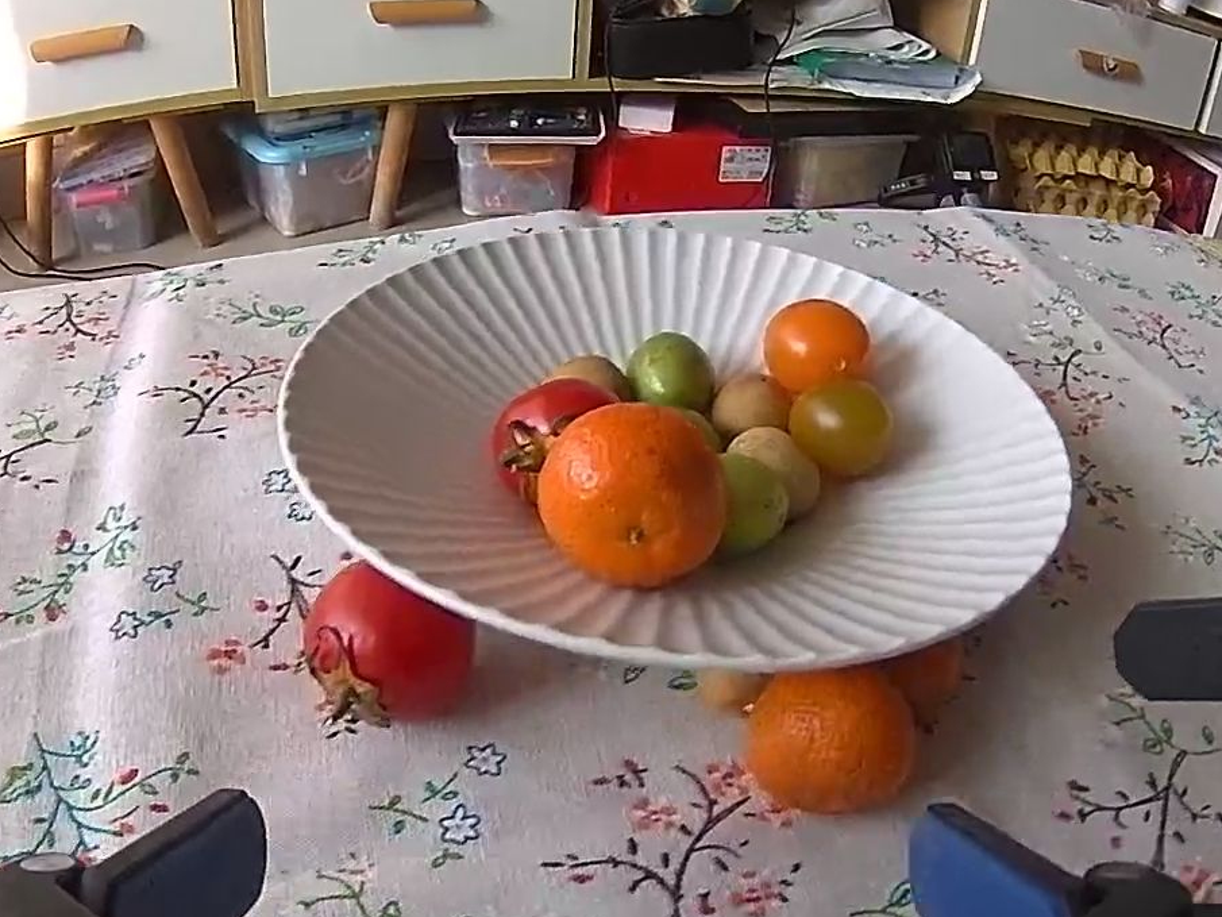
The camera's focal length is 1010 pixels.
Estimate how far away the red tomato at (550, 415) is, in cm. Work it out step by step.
Real size ≈ 3.3 cm
Edges: (501, 476), (581, 379)
Apparent size = √((581 − 501)² + (476 − 379)²) = 126 px
Distance = focal length × real size / apparent size = 1010 × 3.3 / 126 = 26.5 cm
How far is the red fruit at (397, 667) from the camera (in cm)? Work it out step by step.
Real size ≈ 3.8 cm
Edges: (307, 617), (456, 701)
Apparent size = √((456 − 307)² + (701 − 617)²) = 171 px
Distance = focal length × real size / apparent size = 1010 × 3.8 / 171 = 22.4 cm
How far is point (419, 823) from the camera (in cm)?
21.1
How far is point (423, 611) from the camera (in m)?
0.218
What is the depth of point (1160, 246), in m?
0.481
